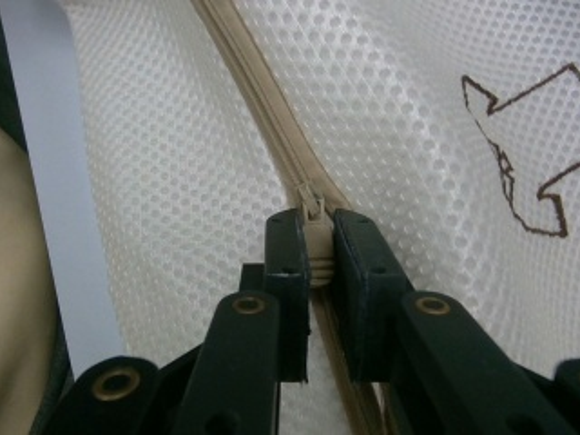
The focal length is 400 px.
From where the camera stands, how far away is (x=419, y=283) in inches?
3.74

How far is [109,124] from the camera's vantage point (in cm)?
13.4

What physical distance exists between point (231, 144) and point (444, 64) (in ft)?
0.338

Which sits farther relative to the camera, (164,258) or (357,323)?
(164,258)

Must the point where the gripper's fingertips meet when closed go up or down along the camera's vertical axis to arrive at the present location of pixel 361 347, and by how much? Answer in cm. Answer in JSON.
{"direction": "down", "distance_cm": 1.8}

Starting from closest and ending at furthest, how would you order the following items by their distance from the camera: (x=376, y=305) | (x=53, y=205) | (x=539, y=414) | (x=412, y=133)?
(x=539, y=414) → (x=376, y=305) → (x=412, y=133) → (x=53, y=205)

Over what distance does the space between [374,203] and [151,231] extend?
0.066 m

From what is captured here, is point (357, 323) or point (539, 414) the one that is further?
point (357, 323)

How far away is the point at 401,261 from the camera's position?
0.316 feet

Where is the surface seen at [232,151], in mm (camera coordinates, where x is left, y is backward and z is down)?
(17, -115, -19)

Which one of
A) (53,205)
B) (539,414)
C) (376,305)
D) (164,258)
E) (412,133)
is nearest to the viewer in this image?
(539,414)

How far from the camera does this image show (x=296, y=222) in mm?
92

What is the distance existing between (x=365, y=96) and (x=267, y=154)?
0.098 ft

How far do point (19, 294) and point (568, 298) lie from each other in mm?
224

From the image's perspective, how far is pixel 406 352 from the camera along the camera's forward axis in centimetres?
6.8

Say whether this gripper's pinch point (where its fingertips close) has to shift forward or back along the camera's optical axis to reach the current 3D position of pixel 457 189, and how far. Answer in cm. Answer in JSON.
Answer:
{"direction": "back", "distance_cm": 1.9}

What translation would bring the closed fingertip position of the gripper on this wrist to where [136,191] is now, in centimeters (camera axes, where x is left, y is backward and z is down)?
(5.5, -1.1, -1.5)

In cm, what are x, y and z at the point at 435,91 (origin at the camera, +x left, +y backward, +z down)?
(-3.7, -10.0, -3.2)

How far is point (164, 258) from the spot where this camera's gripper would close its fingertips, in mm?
44

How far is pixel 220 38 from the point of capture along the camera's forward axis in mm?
104

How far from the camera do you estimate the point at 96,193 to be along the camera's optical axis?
132mm

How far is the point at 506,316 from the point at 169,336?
0.088 m

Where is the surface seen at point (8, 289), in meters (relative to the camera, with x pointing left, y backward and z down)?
(0.132, -0.180, 0.033)

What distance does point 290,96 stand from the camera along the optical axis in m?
0.102

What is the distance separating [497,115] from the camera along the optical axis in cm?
16.0

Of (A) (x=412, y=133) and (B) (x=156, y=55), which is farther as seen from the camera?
(B) (x=156, y=55)
